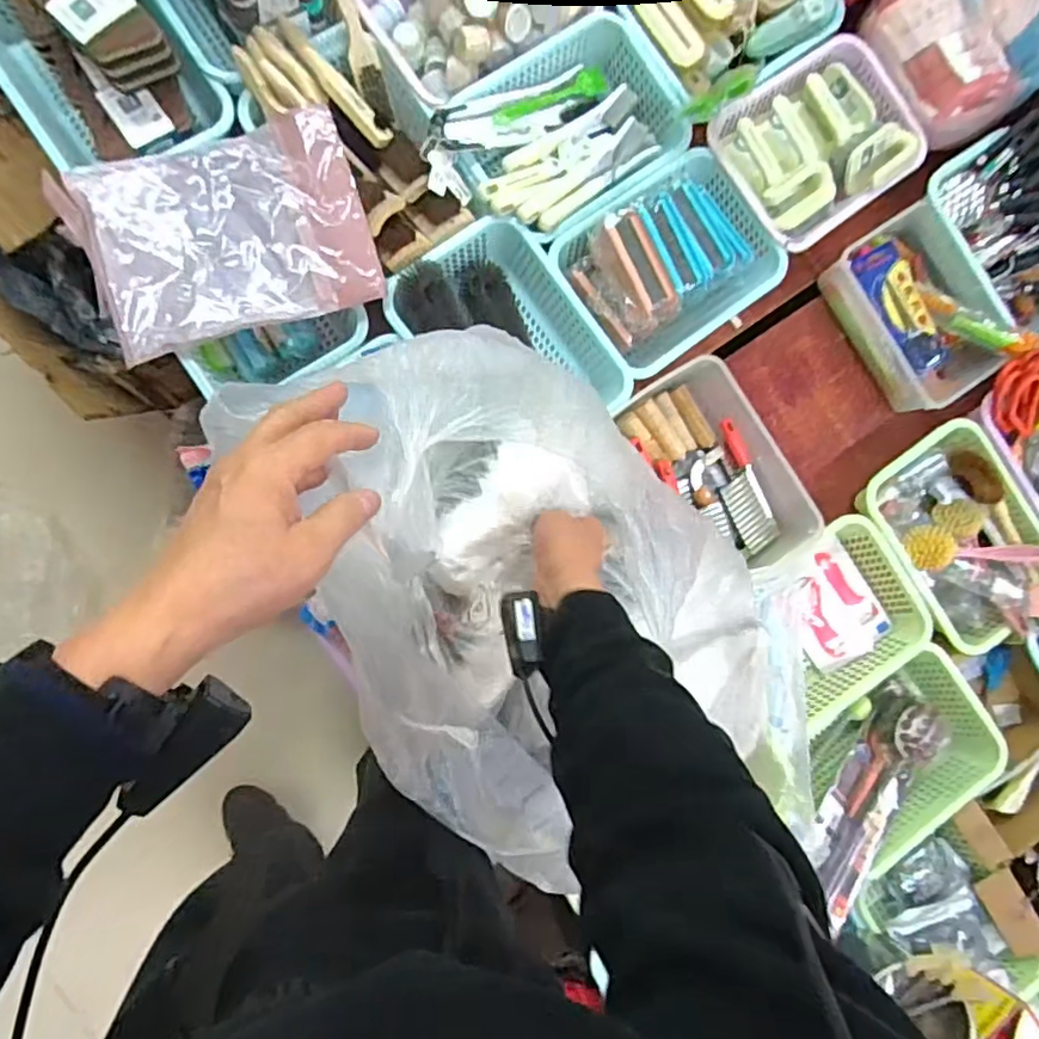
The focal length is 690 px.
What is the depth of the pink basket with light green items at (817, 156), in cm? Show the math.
Edges: (743, 194), (897, 89)
Physical span ≈ 27.9 cm
Apparent span = sqrt((897 - 743)^2 + (194 - 89)^2) = 186 px
Distance from the camera = focal length * physical span / apparent span = 690 * 27.9 / 186 = 103.5 cm
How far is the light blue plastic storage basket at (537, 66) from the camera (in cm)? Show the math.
Edges: (459, 169), (679, 82)
Physical span ≈ 33.0 cm
Apparent span = sqrt((679 - 459)^2 + (169 - 82)^2) = 237 px
Distance from the camera = focal length * physical span / apparent span = 690 * 33.0 / 237 = 96.1 cm
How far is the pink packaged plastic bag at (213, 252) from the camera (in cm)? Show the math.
Edges: (93, 271), (360, 198)
Physical span ≈ 34.5 cm
Apparent span = sqrt((360 - 93)^2 + (271 - 198)^2) = 277 px
Distance from the camera = focal length * physical span / apparent span = 690 * 34.5 / 277 = 85.9 cm
